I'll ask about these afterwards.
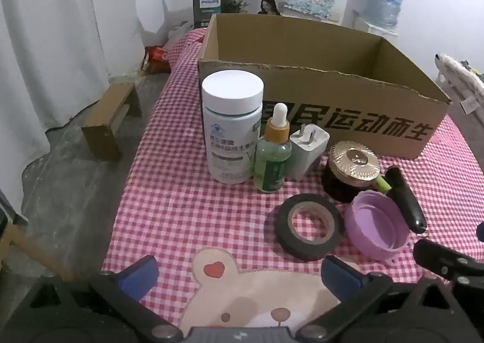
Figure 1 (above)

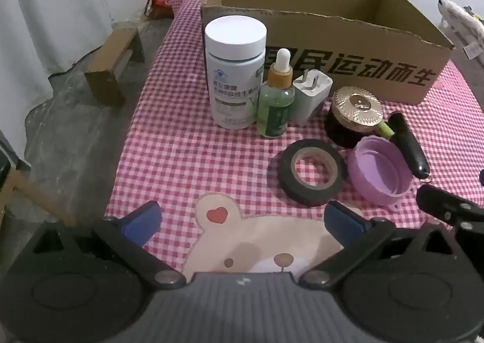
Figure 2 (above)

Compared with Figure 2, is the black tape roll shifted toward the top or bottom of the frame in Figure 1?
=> bottom
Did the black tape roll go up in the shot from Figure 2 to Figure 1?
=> no
